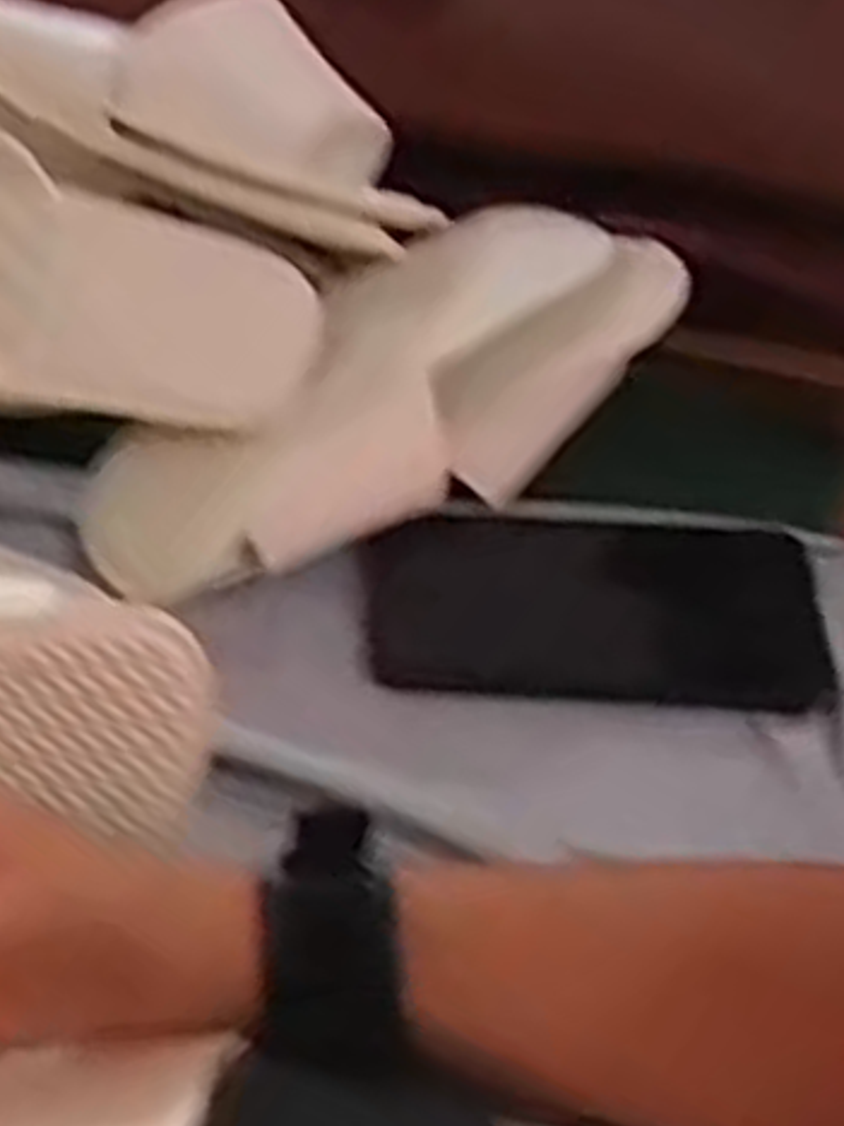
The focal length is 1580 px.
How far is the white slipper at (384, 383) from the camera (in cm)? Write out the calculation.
Opposite edges: (138, 602), (645, 241)
True span across the view ≈ 23.8 cm
Span in pixels = √((645 − 138)² + (602 − 241)²) = 622 px
Depth = focal length × true span ÷ span in pixels = 1580 × 23.8 ÷ 622 = 60.5 cm
